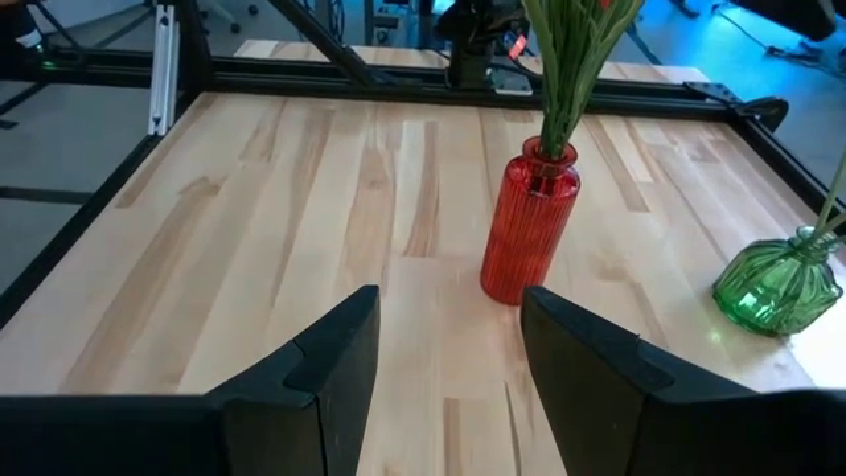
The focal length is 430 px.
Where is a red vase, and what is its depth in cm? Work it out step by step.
Pixel: (538, 191)
Edges: (496, 210), (561, 232)
Apparent size = √((561 - 496)² + (232 - 210)²) = 69 px
Real size ≈ 4.7 cm
Distance from the camera = focal length × real size / apparent size = 430 × 4.7 / 69 = 29.3 cm
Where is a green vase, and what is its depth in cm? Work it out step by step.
Pixel: (776, 290)
Edges: (767, 241), (795, 332)
Apparent size = √((795 - 767)² + (332 - 241)²) = 95 px
Real size ≈ 7.1 cm
Distance from the camera = focal length × real size / apparent size = 430 × 7.1 / 95 = 32.1 cm
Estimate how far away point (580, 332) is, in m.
0.077
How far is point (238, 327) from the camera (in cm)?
31.7
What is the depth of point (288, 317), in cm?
32.5
